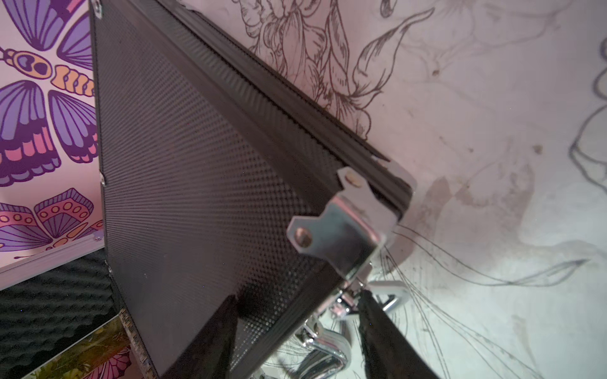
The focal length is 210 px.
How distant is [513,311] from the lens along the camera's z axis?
0.09 m

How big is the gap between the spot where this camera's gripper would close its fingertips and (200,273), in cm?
5.6

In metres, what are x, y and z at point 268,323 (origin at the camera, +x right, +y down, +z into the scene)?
(-0.011, 0.050, 0.084)

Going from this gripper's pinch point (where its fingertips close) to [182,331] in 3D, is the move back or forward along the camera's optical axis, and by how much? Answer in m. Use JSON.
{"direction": "forward", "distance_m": 0.054}

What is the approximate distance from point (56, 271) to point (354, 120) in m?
0.44

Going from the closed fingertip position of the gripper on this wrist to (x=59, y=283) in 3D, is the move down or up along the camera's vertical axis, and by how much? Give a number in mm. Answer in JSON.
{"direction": "down", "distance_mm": 85}

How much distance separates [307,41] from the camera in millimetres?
118

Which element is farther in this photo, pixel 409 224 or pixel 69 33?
pixel 69 33

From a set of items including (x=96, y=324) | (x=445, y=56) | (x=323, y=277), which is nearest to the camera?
(x=323, y=277)

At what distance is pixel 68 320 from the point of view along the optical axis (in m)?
0.36

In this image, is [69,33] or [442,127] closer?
[442,127]

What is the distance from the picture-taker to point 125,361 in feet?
2.31

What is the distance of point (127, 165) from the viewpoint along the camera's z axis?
0.15 m

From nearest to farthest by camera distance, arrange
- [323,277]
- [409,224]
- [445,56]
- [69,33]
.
[323,277] < [445,56] < [409,224] < [69,33]

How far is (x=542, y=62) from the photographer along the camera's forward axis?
7.0 centimetres

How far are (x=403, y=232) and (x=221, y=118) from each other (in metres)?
0.10

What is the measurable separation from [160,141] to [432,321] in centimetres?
16.5

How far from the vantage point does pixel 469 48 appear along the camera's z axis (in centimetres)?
8.0

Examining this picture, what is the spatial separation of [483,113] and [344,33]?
6.9 cm

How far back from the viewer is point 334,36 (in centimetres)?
10.8

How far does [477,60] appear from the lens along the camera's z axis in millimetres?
79

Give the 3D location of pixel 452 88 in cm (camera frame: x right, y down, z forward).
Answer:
(6.2, -3.6, 8.5)

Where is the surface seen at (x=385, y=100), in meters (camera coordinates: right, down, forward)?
(0.041, -0.037, 0.100)

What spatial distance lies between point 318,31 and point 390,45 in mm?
39

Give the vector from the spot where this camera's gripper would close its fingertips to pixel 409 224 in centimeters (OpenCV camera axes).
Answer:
(5.5, -3.3, 0.9)

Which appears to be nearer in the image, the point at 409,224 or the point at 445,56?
the point at 445,56

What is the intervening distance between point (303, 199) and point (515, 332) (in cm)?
10.7
